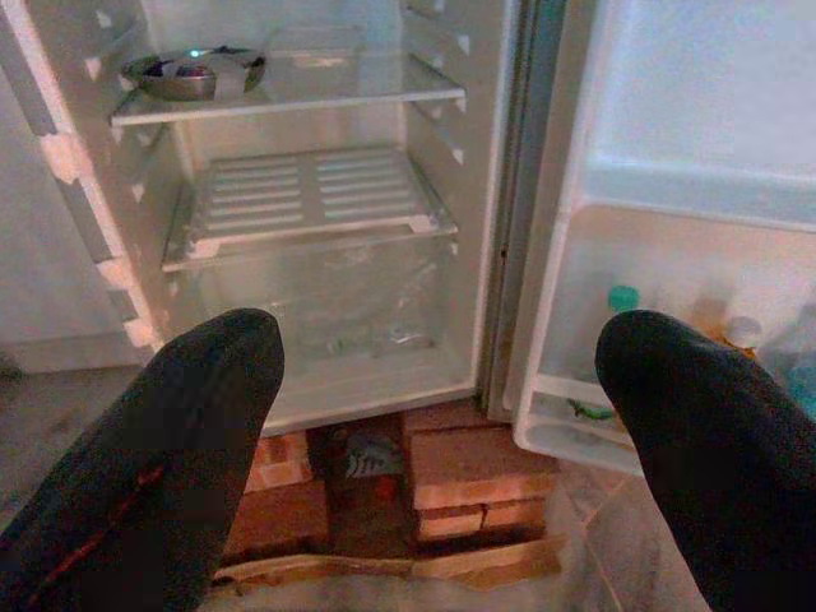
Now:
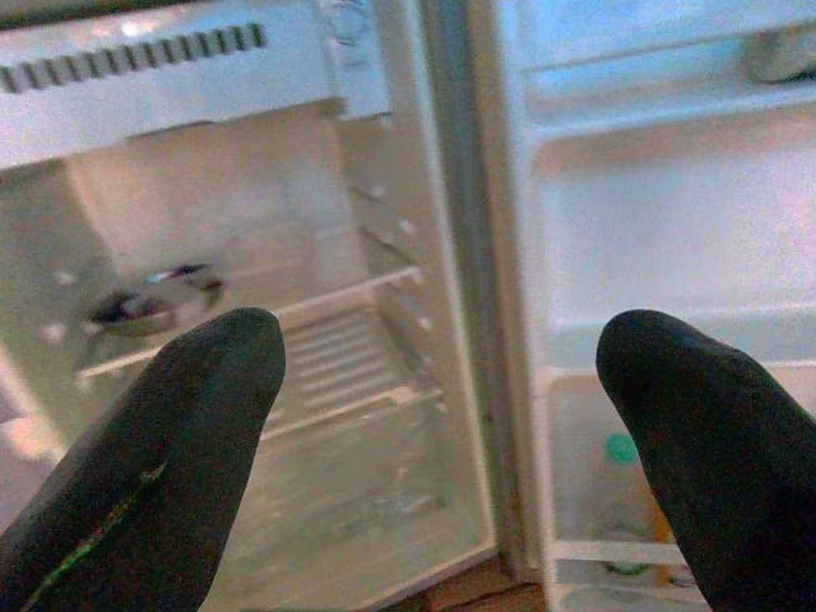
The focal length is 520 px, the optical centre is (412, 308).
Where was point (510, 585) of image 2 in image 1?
[480, 423]
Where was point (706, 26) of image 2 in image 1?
out of view
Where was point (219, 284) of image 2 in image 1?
[263, 63]
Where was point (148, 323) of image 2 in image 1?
[185, 85]
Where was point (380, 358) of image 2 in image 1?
[403, 189]
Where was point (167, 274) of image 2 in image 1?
[206, 52]
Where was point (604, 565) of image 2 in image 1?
[575, 405]
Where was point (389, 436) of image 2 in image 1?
[397, 265]
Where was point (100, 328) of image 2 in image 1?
[133, 86]
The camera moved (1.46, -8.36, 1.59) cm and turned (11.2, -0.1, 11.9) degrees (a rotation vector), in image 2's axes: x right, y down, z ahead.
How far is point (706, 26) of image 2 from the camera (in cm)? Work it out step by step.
Same point in image 1: out of view, so can't triangulate
Depth ≈ 31.0 cm
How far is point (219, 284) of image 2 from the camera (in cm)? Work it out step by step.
Same point in image 1: (263, 63)
Lens distortion: small
With the camera's turn undone = (263, 63) rotated by (-11.2, 0.1, -11.9) degrees = (239, 210)
Shift in y = 210 - 284 = -74 px
Pixels from centre = 210 - 308 = -98 px
Depth = (focal length * move down - pixels from centre * move ahead) / shift = (520 * (-8.36) - (-98) * 1.59) / (-74) = (-4347.2 - (-155.82)) / (-74) = -4191.38 / (-74) = 56.6 cm
